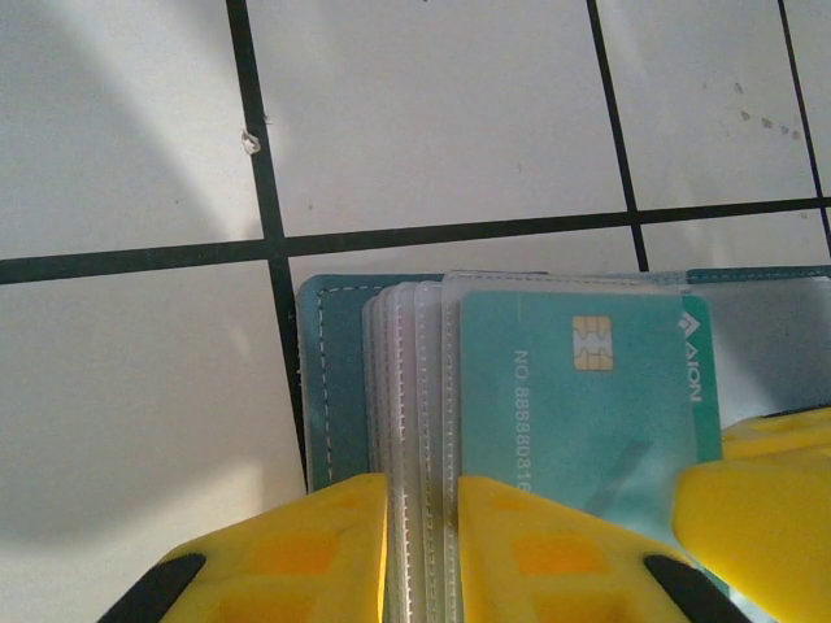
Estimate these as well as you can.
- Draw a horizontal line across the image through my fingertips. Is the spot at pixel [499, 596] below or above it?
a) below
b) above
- a
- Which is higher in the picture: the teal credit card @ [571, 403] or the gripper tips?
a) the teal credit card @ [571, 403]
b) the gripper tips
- a
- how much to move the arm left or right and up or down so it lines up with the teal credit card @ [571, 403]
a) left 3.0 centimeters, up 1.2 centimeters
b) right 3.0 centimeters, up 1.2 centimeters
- b
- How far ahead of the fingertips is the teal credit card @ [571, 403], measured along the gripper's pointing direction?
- 1.4 centimeters
